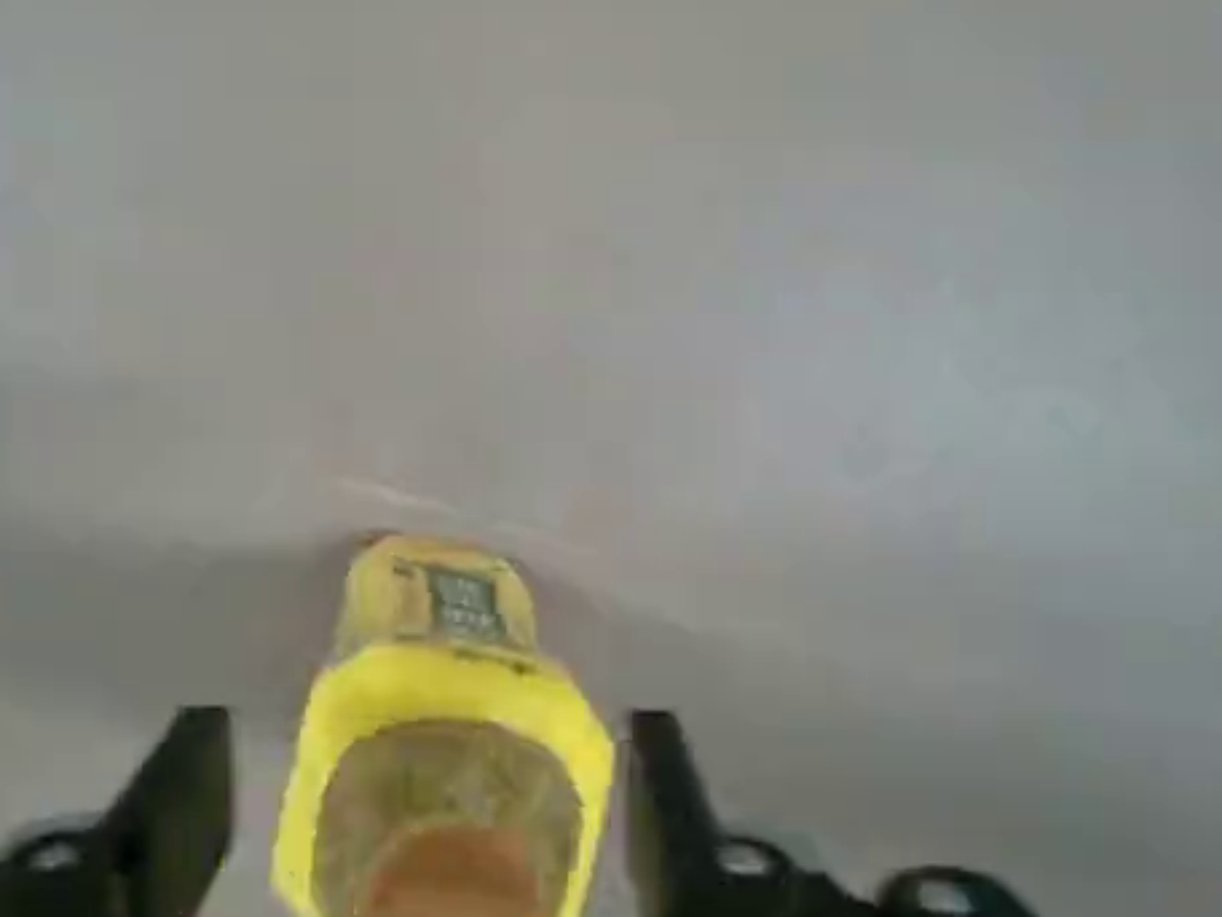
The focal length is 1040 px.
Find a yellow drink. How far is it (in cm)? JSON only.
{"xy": [440, 733], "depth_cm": 17.0}
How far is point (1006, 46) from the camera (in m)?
0.365
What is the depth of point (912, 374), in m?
0.367
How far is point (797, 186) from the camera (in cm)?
36.2
